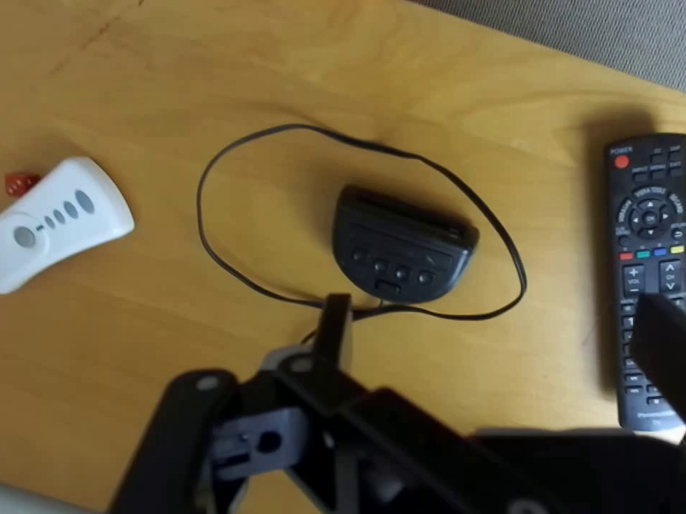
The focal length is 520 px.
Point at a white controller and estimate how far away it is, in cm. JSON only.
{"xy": [49, 225], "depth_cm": 36.9}
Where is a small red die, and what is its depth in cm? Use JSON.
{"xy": [21, 185], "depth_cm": 37.7}
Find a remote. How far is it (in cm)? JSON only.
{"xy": [651, 235], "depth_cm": 34.3}
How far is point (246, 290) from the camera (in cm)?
39.9
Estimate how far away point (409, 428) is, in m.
0.09
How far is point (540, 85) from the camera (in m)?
0.34
